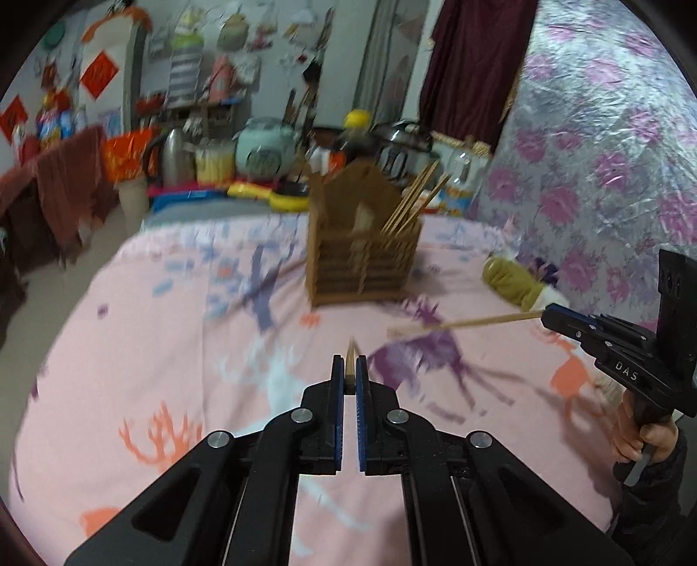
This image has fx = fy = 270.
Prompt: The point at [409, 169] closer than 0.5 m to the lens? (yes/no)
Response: No.

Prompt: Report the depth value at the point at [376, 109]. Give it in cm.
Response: 184.0 cm.

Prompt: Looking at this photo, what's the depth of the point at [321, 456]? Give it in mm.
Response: 64 mm.

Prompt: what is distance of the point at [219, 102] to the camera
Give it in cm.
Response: 136.0 cm.

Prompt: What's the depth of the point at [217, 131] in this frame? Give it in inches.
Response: 62.5 in.

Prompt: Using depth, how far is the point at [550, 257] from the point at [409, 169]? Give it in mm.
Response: 594 mm.

